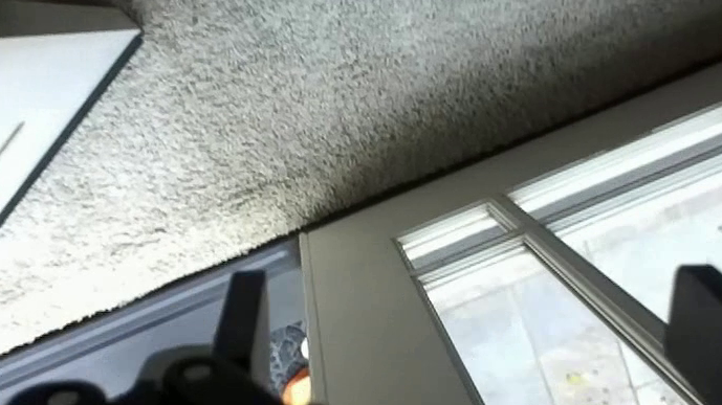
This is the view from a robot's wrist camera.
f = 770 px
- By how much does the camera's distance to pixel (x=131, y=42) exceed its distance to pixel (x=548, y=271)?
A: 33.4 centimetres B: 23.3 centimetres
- A
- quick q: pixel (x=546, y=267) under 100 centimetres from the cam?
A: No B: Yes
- B
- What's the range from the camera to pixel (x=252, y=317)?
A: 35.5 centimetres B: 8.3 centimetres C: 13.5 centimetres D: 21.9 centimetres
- C
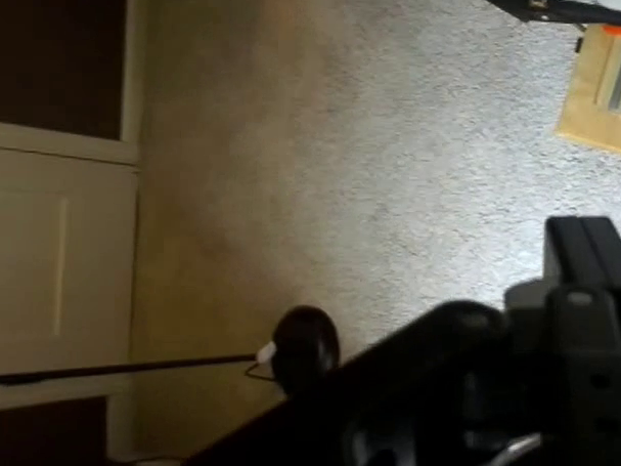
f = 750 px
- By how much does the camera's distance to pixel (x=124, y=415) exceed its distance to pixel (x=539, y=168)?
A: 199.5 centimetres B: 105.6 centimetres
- B
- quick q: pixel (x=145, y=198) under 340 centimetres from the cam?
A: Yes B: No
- A
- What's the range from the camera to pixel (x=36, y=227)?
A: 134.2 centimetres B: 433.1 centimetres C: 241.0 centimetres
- C
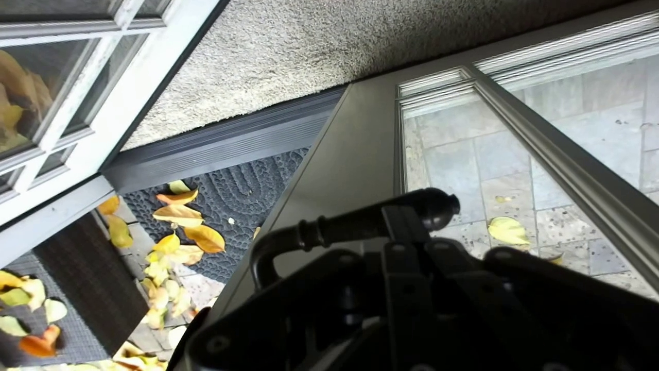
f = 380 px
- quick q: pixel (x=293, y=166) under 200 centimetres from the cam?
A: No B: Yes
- B
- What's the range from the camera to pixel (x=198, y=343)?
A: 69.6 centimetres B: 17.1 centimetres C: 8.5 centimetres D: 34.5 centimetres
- C
